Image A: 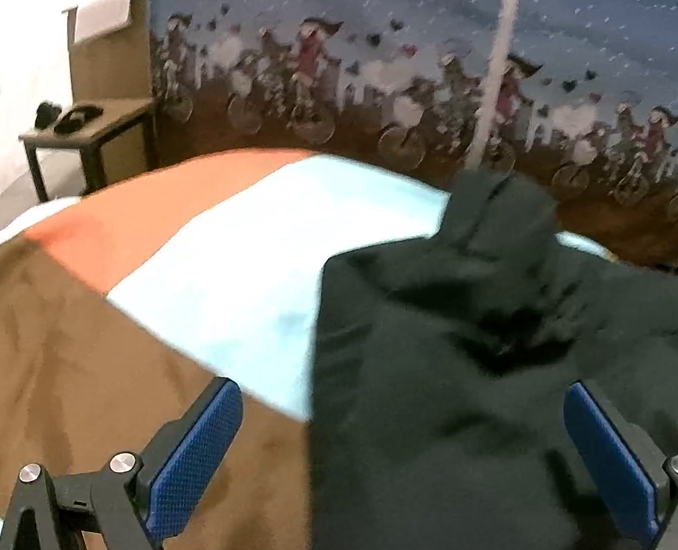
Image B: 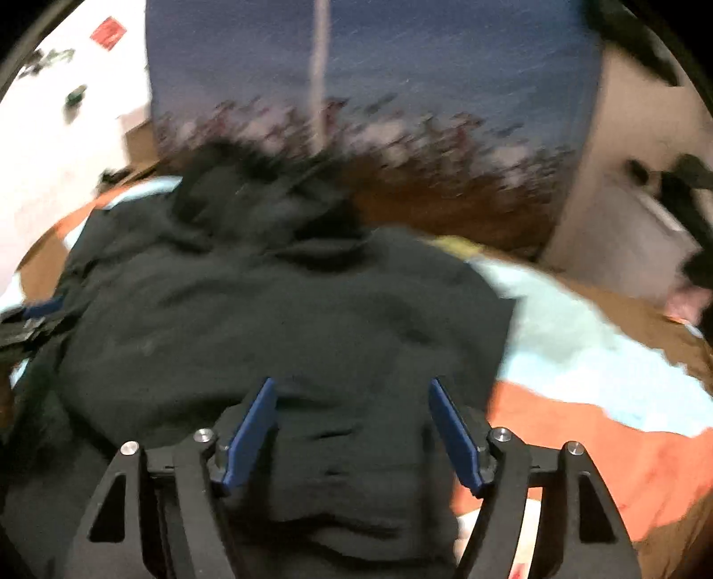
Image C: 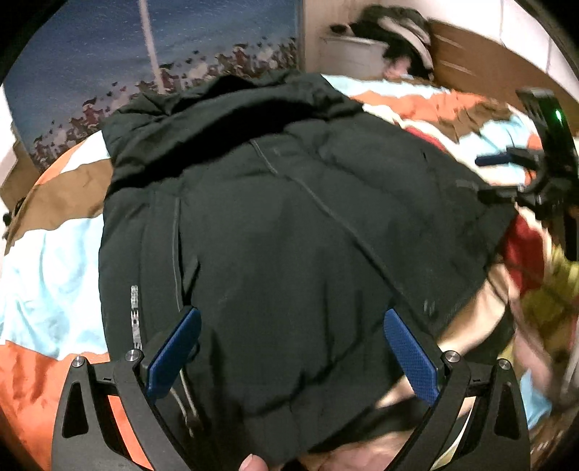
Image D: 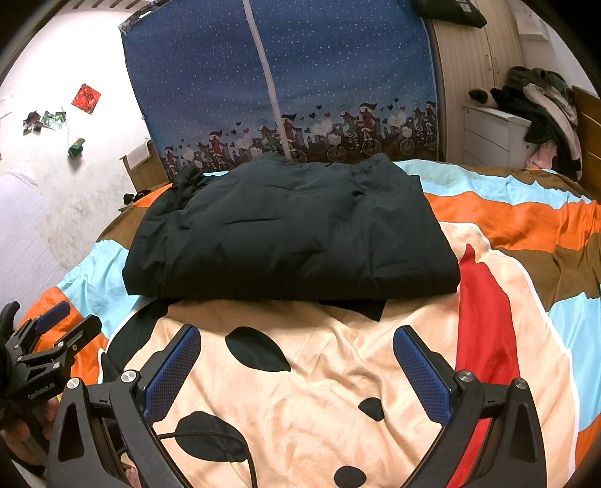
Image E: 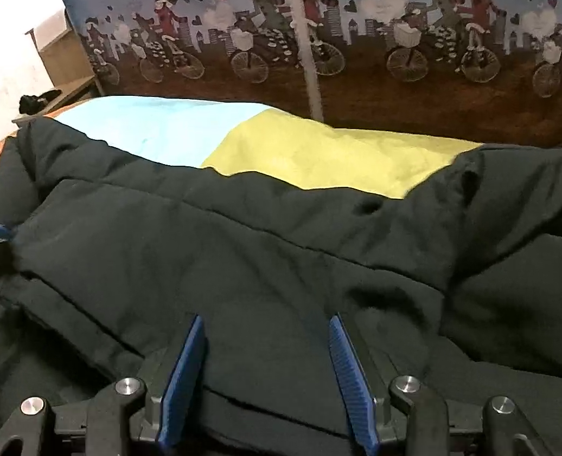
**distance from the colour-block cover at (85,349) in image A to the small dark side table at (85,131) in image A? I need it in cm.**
71.5

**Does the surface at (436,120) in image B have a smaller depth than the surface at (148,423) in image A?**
Nope

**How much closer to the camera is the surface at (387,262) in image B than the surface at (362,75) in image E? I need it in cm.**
44.8

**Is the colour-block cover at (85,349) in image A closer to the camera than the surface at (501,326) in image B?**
Yep

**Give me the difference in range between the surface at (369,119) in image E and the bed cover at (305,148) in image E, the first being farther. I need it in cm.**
48.5

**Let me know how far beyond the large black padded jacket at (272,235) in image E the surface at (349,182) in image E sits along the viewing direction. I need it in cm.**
11.0

